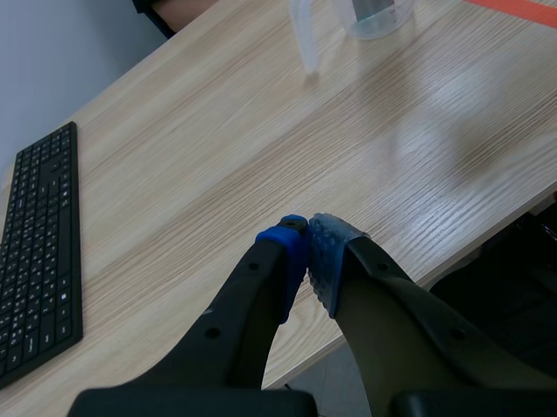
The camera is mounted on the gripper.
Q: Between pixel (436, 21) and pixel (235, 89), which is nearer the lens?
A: The nearer one is pixel (436, 21).
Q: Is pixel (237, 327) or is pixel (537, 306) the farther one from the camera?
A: I'd go with pixel (537, 306).
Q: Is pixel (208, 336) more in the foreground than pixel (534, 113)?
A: Yes.
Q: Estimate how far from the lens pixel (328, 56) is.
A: About 38.9 centimeters.
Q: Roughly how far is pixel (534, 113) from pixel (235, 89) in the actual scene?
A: About 32.0 centimeters, straight-line.
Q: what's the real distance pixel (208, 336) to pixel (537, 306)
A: Around 44.5 centimeters.
